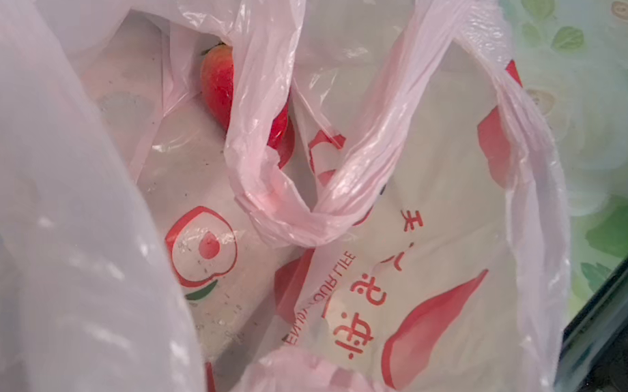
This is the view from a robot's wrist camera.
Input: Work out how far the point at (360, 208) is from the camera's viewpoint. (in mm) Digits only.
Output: 197
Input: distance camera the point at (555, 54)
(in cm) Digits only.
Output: 47.0
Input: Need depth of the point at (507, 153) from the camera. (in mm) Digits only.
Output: 212
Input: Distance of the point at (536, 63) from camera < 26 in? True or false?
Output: true
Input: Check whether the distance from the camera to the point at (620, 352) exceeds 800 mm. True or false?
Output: false
